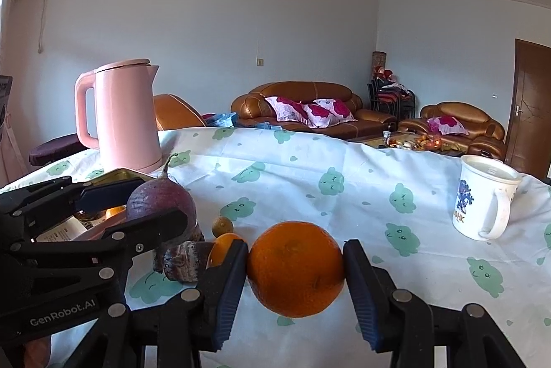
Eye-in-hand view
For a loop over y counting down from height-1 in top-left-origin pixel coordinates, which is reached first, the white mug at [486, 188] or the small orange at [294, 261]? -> the small orange
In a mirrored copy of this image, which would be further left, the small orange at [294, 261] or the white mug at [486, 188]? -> the white mug
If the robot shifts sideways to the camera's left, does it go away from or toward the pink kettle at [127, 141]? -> toward
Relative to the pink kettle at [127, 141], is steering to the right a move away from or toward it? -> away from
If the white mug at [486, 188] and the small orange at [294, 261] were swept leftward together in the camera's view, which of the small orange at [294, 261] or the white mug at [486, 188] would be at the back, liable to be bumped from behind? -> the white mug
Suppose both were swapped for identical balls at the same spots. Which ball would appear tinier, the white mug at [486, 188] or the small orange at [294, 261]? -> the white mug
